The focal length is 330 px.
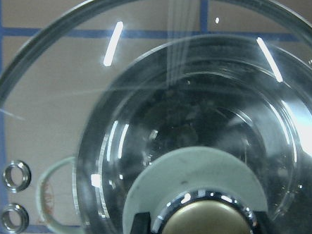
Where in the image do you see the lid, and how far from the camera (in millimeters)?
[40,106], 395 millimeters

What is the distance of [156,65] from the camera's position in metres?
0.24

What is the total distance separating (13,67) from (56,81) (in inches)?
7.92

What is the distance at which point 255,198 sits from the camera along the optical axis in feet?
0.53

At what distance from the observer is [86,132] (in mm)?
244

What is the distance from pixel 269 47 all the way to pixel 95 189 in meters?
0.16

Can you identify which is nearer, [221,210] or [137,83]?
[221,210]

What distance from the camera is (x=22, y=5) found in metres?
0.39

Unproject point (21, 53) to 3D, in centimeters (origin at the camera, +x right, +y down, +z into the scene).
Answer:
(-7.8, -3.7, 19.4)

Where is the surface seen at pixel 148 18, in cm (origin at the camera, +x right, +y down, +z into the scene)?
(-0.9, -11.6, 38.4)

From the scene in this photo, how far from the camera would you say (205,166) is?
160 millimetres

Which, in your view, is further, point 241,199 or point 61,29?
point 61,29

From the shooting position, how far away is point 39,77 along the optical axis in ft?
1.28

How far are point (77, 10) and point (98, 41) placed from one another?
0.628 feet

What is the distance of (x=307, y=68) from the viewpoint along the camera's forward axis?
0.676ft

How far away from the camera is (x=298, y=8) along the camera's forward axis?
0.38m

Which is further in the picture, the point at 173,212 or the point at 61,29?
the point at 61,29

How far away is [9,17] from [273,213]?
0.36m
